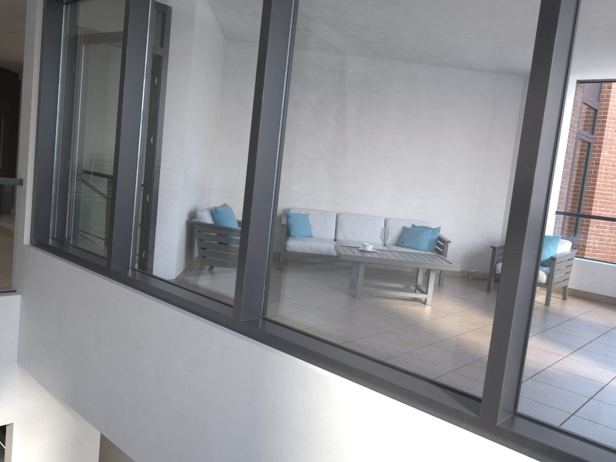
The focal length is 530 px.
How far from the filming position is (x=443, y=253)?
193 cm

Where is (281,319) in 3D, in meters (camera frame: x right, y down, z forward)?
(-0.12, 0.41, 2.48)

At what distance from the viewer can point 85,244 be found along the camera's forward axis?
12.5ft

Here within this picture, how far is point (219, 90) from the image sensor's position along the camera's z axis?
2.79m

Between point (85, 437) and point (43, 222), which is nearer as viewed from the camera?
point (43, 222)

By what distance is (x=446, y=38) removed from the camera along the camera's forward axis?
192cm

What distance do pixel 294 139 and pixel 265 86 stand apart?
0.27 m

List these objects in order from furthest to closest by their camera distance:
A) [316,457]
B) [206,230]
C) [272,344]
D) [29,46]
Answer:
[29,46]
[206,230]
[272,344]
[316,457]

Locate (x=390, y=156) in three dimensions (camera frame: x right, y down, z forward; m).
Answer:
(0.32, -0.29, 2.08)

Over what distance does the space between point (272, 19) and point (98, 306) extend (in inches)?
80.9

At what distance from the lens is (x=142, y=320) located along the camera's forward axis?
2977 millimetres

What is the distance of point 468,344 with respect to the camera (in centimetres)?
186

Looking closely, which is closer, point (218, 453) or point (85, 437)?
point (218, 453)

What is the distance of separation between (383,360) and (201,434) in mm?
1082

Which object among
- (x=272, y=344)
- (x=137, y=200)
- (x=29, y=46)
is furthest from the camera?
(x=29, y=46)

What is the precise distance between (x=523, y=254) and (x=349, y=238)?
2.52 feet

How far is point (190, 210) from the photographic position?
2.96 meters

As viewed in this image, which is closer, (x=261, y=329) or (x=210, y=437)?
(x=261, y=329)

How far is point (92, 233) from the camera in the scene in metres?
3.73

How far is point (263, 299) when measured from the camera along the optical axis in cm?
256

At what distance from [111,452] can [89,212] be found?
15.2ft

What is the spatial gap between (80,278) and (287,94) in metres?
1.98

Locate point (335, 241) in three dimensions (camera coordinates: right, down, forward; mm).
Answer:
(119, 45, 2264)
